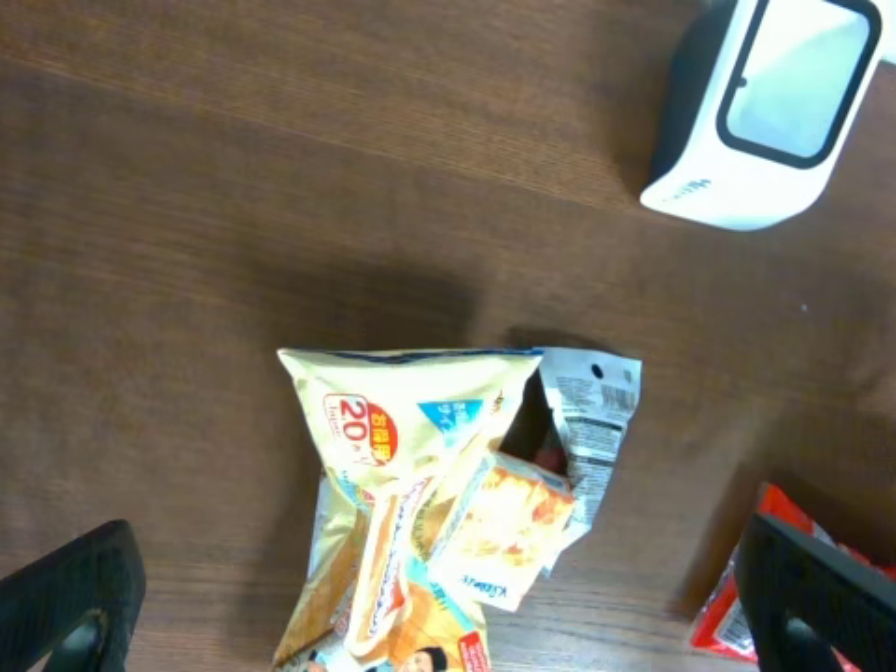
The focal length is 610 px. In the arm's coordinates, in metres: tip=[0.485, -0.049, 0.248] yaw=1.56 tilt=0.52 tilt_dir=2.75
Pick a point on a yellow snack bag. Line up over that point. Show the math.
Yellow snack bag: at (411, 409)
Going straight down, the gripper lands at: (357, 421)
Gap right in the image: about 0.026 m
Gap up in the image: about 0.004 m
Image right, in the arm's axes = (cos(yaw), sin(yaw)) = (cos(1.56), sin(1.56)) = (0.011, 1.000)
Image up, in the arm's axes = (-sin(yaw), cos(yaw)) = (-1.000, 0.011)
Move = gap right * image right + gap up * image up = 0.026 * (0.011, 1.000) + 0.004 * (-1.000, 0.011) = (-0.004, 0.026) m
New position = tip + move = (0.485, -0.049) + (-0.004, 0.026) = (0.481, -0.023) m
Distance to move = sqrt((-0.004)^2 + 0.026^2) = 0.026 m
Lined up before moving (within 0.02 m)? 0.026 >= 0.02, so no
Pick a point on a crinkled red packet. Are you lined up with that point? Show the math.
Crinkled red packet: at (723, 628)
Going straight down, the gripper lands at: (357, 421)
Gap right in the image: about 0.236 m
Gap up in the image: about -0.141 m
Image right, in the arm's axes = (cos(yaw), sin(yaw)) = (cos(1.56), sin(1.56)) = (0.011, 1.000)
Image up, in the arm's axes = (-sin(yaw), cos(yaw)) = (-1.000, 0.011)
Move = gap right * image right + gap up * image up = 0.236 * (0.011, 1.000) + (-0.141) * (-1.000, 0.011) = (0.144, 0.234) m
New position = tip + move = (0.485, -0.049) + (0.144, 0.234) = (0.629, 0.185) m
Distance to move = sqrt(0.144^2 + 0.234^2) = 0.275 m
Lined up (within 0.02 m)? 0.275 >= 0.02, so no
